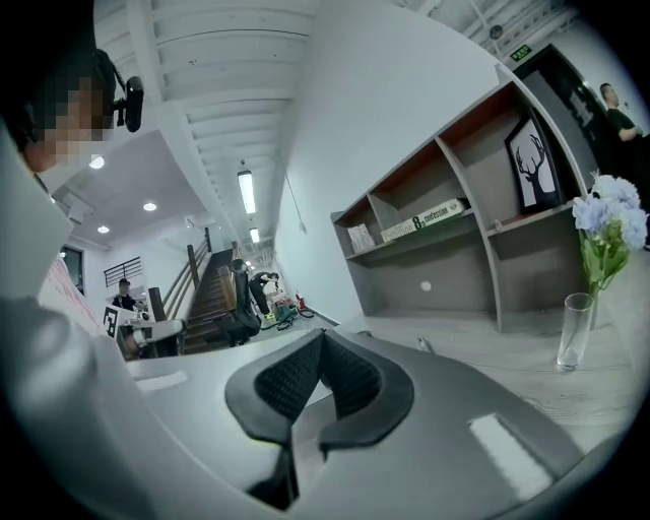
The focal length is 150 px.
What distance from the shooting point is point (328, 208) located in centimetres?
120.8

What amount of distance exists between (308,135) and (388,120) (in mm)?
874

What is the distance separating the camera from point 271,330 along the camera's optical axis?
7.941ft

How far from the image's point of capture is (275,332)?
227.8cm

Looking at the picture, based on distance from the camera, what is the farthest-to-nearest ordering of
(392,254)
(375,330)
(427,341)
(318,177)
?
(318,177), (392,254), (375,330), (427,341)

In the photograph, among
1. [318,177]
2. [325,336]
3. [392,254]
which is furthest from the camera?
[318,177]

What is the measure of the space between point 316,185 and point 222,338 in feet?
5.691

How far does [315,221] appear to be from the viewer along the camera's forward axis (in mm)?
1528

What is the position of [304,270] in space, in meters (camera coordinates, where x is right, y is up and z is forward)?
(-0.319, -0.265, 2.389)

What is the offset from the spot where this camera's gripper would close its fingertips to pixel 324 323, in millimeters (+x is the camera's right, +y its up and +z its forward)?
(8, -934, 1957)

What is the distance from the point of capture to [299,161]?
1456mm

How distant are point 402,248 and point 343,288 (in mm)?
834

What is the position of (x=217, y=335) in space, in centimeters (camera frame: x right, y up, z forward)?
(-107.0, -82.4, 125.5)

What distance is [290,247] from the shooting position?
270.9 centimetres

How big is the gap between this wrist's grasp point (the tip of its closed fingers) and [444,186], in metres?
0.577

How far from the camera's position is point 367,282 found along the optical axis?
0.834 metres

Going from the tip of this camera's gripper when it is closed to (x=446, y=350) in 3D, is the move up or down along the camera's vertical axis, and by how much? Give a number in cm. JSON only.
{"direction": "down", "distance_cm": 21.1}

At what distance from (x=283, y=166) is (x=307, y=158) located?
82.9cm

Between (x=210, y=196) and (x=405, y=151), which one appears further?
(x=210, y=196)

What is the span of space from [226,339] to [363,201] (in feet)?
5.596

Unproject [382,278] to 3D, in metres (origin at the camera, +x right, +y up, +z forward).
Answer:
(0.314, -0.135, 0.797)

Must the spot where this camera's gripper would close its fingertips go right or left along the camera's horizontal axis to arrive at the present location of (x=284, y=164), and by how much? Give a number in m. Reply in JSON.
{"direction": "left", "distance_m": 0.528}

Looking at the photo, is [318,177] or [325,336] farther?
[318,177]

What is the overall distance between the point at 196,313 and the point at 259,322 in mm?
2544

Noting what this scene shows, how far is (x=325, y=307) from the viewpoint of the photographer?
2.002 m

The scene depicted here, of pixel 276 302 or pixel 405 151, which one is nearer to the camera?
pixel 405 151

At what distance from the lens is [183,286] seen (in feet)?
9.407
